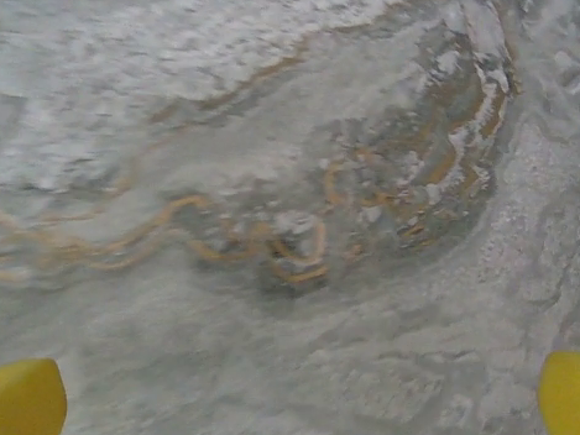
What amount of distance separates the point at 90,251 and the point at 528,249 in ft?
0.420

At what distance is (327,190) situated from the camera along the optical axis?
14.2 centimetres

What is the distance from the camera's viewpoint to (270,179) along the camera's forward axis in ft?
0.462

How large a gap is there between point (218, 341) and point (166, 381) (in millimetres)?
17

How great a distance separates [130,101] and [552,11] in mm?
141

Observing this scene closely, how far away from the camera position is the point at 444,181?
14.6cm

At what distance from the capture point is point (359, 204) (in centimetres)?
14.3

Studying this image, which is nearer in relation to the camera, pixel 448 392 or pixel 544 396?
pixel 544 396

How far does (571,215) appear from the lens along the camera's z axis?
0.149m

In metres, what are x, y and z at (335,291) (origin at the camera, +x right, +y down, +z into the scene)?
(0.013, 0.021, 0.139)

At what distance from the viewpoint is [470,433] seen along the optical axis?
13.7cm

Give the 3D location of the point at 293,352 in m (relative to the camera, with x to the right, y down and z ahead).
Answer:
(0.001, 0.037, 0.135)

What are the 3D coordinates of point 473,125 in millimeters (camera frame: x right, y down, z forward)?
(58, -29, 150)

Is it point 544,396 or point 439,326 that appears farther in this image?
point 439,326

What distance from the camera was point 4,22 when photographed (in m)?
0.139

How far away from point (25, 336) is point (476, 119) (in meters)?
0.145

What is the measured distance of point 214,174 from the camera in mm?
139

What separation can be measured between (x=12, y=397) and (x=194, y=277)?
5.9cm

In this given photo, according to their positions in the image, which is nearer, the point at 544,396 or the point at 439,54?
the point at 544,396

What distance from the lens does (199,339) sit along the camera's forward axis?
5.24 inches

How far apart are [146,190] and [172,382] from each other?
2.08 inches
